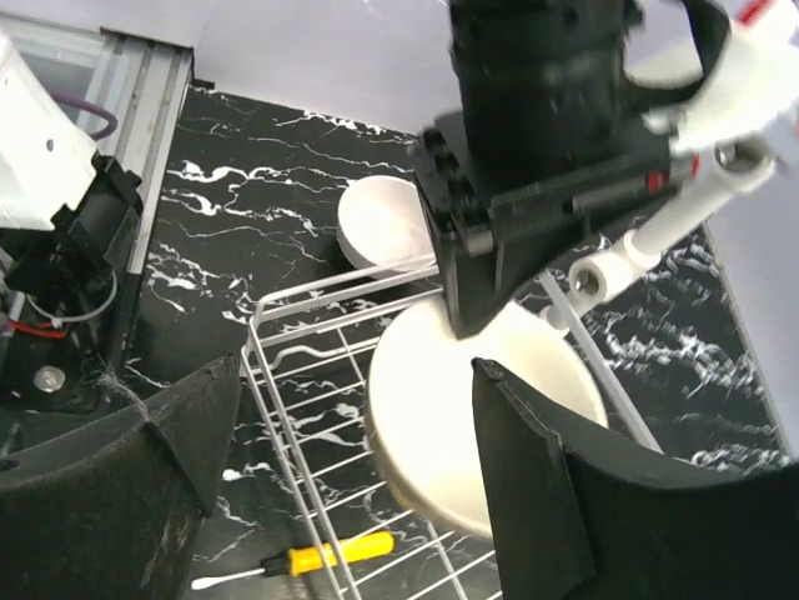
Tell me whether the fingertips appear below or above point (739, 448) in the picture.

The fingertips appear above point (739, 448) in the picture.

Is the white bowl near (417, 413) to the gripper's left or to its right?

Right, as far as I can tell.

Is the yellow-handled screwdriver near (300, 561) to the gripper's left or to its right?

Left, as far as I can tell.

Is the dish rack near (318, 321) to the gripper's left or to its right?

Left, as far as I can tell.

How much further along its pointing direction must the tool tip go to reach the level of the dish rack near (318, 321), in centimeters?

23.1cm in the pointing direction.

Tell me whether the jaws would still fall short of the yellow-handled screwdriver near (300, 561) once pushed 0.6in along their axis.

yes

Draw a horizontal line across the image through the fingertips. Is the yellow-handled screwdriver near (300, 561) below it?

Yes.

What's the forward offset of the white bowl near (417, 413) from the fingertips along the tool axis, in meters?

0.042m in the pointing direction.

